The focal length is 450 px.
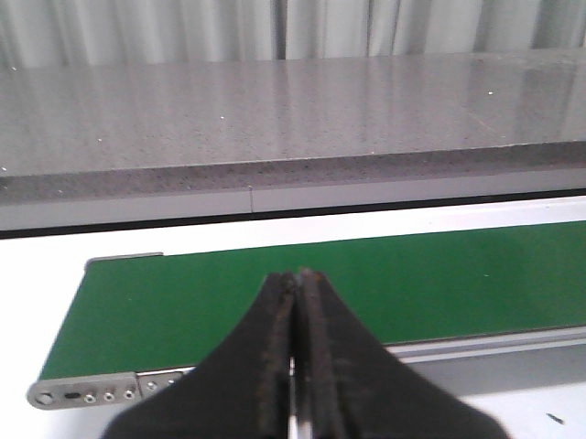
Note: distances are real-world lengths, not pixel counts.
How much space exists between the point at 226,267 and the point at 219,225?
0.205 m

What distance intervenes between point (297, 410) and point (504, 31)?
1.297 m

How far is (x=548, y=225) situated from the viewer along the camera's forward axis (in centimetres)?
50.8

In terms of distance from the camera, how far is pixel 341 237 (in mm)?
621

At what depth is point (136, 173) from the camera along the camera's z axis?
1.977ft

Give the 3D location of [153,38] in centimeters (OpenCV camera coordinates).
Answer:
(-34.0, -38.8, 109.3)

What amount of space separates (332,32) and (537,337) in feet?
3.035

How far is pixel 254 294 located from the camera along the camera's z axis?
0.419 metres

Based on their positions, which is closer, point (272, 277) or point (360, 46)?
point (272, 277)

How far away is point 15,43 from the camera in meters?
1.064

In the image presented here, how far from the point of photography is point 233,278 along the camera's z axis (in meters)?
0.439

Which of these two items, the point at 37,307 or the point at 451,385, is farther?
the point at 37,307

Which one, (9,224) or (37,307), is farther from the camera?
(9,224)

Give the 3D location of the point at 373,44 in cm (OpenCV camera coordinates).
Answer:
(20.1, -39.3, 114.3)

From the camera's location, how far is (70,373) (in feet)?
1.124

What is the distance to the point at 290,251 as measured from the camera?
474mm

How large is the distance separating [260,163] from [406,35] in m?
0.728

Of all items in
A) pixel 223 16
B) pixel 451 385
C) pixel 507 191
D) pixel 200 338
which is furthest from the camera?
pixel 223 16

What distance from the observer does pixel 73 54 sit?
3.589ft

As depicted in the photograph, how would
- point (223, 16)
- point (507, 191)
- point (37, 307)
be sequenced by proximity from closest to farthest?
point (37, 307) → point (507, 191) → point (223, 16)

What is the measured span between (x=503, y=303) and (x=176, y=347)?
28.2 cm

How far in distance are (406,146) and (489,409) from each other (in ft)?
1.198

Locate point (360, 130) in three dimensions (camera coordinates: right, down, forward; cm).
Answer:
(10.5, -10.9, 70.9)
